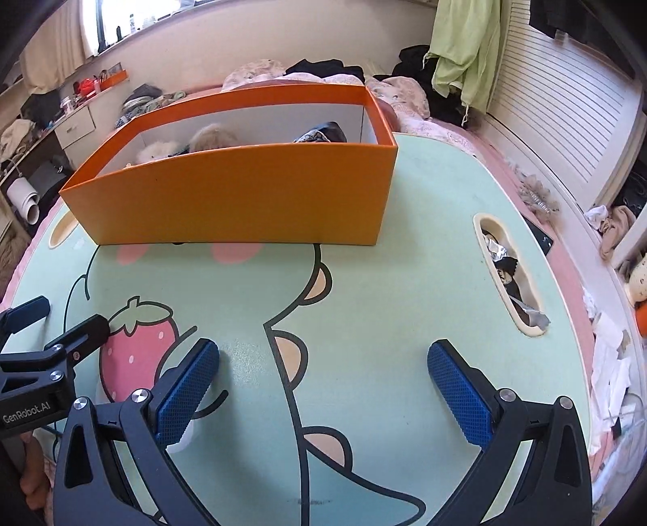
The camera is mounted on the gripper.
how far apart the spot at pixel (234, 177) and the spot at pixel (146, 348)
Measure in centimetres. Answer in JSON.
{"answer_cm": 11.2}
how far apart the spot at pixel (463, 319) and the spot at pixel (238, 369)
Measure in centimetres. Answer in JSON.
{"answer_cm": 12.6}
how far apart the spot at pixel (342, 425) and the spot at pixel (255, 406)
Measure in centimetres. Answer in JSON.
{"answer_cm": 4.1}
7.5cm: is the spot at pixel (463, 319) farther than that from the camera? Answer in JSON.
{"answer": true}
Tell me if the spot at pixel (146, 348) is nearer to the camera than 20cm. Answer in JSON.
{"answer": true}
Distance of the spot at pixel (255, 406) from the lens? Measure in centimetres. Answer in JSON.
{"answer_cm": 10.3}
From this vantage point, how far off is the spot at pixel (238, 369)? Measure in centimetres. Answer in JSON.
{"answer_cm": 11.5}
